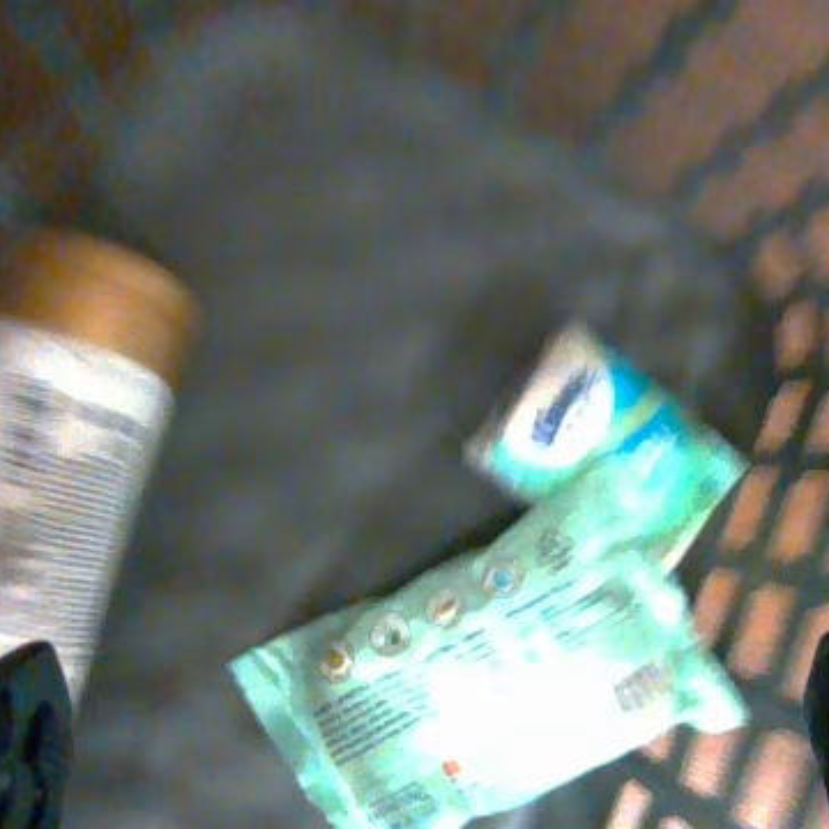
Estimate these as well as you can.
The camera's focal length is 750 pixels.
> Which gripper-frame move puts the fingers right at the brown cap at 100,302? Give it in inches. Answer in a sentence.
Head 3.9 in to the left, 0.2 in up and 5.6 in forward.
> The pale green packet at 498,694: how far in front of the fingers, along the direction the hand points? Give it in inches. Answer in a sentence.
The pale green packet at 498,694 is 4.0 in ahead.
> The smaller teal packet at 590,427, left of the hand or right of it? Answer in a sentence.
I'm going with right.
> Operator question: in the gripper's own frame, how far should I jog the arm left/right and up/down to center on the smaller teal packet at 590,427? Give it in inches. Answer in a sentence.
To line the gripper up with the smaller teal packet at 590,427 in its own frame, it should move 2.1 in to the right and 1.8 in down.
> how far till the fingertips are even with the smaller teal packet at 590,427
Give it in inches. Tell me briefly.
6.3 in along the approach axis.
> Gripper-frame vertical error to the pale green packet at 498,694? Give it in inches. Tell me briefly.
A correction of 4.4 in down.
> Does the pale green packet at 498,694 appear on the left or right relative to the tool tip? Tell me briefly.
Hmm, right.
